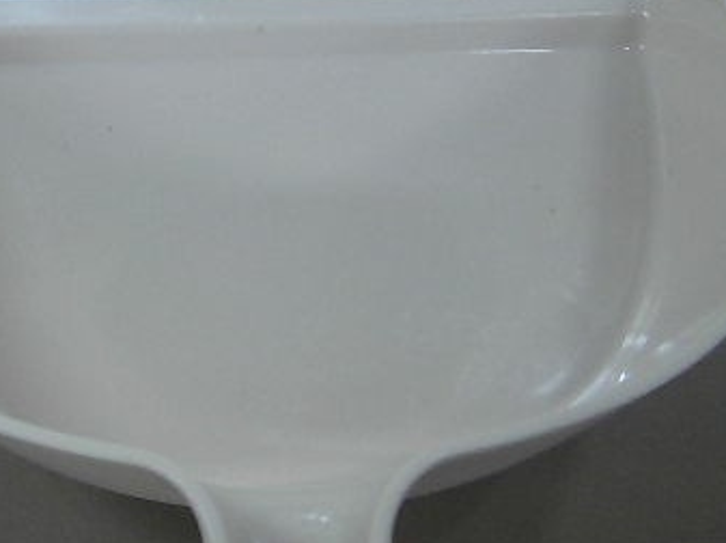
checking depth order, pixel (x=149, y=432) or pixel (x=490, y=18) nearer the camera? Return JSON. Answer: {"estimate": "pixel (x=149, y=432)"}
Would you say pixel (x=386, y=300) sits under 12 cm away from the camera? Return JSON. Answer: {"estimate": false}
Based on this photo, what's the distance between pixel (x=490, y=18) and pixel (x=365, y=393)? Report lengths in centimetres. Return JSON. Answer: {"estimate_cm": 11}
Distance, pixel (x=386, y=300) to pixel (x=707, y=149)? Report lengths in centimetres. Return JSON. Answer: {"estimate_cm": 9}
